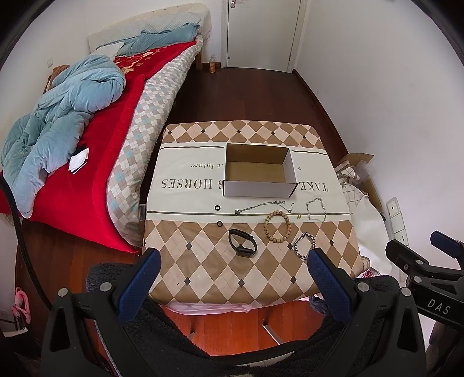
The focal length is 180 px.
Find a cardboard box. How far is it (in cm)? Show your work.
Position in the image: (258, 170)
Edges: (259, 197), (261, 144)
Size in pixels = √((261 − 259)² + (197 − 144)²) = 53 px
Real size ≈ 14.3 cm
Distance = focal length × real size / size in pixels = 180 × 14.3 / 53 = 48.6 cm
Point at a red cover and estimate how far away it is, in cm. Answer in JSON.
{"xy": [86, 217], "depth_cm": 43.7}
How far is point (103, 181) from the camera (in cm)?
41.3
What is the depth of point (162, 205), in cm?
44.1
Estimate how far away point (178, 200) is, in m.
0.451
